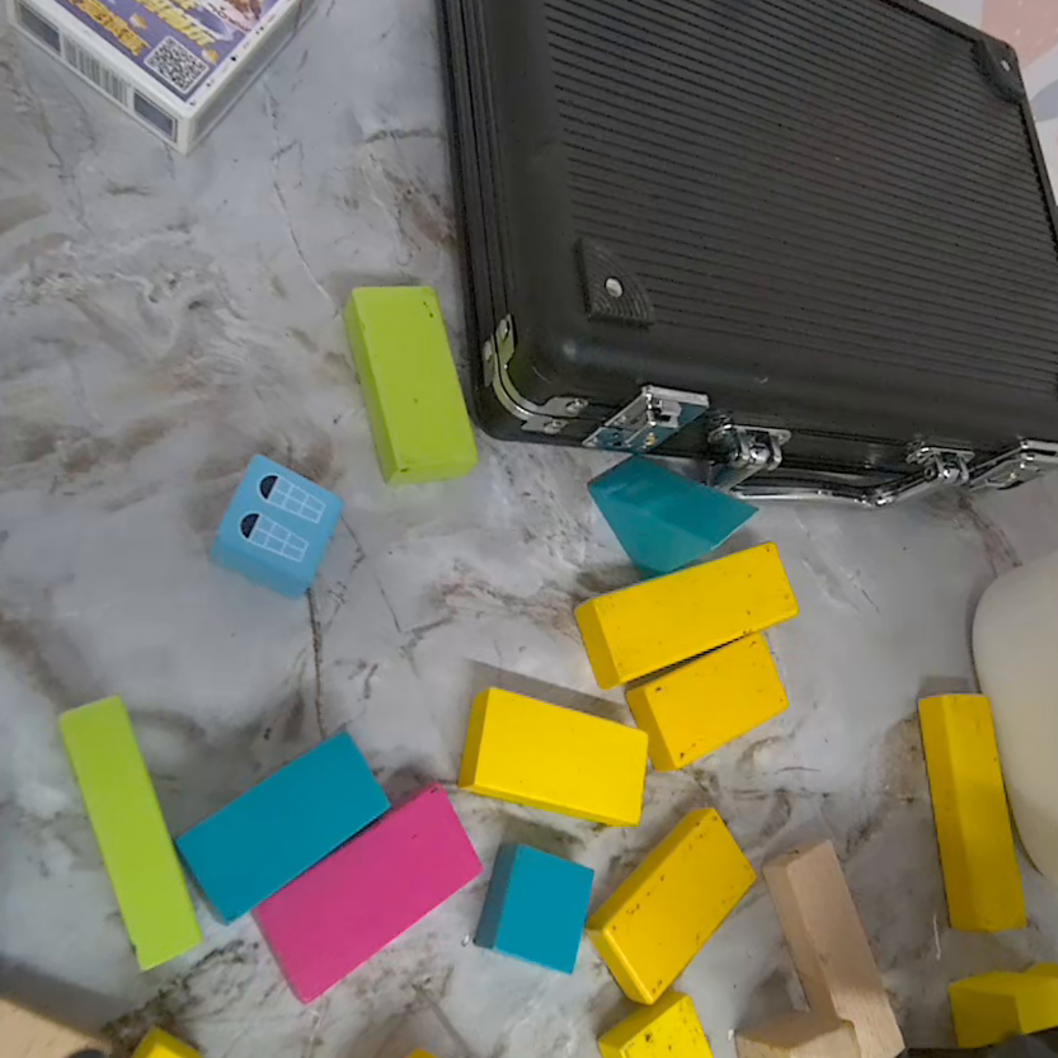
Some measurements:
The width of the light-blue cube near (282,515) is 2.9 centimetres.
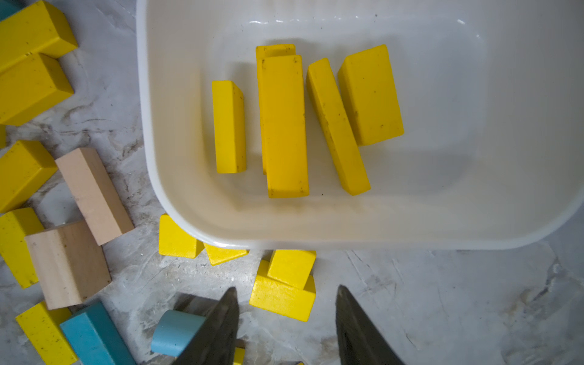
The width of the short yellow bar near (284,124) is 2.8 centimetres.
